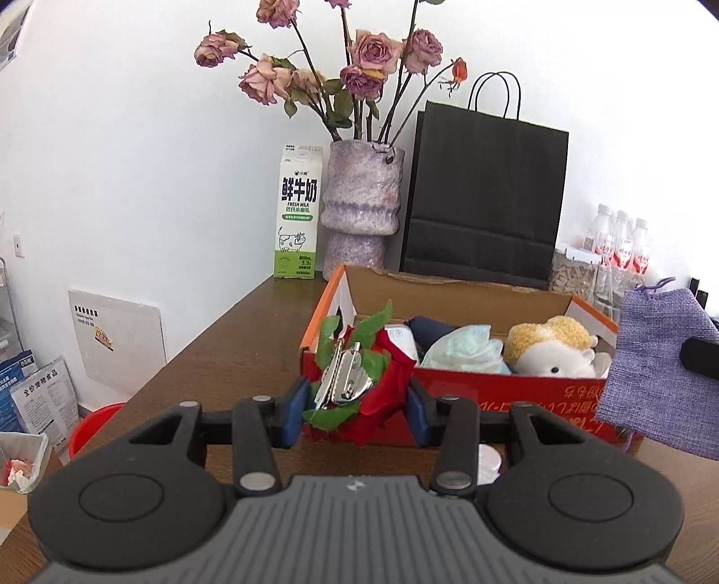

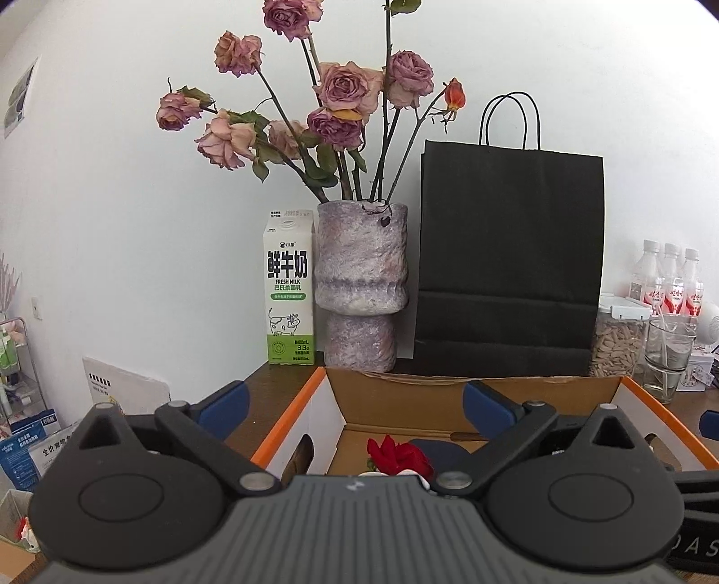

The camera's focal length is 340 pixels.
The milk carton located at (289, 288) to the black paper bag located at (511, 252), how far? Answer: 30.8 centimetres
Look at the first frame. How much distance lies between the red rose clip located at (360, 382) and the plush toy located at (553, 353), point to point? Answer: 21.0 centimetres
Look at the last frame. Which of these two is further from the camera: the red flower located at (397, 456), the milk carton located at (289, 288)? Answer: the milk carton
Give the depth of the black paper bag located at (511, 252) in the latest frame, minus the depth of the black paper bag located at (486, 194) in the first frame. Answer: -9.6 centimetres
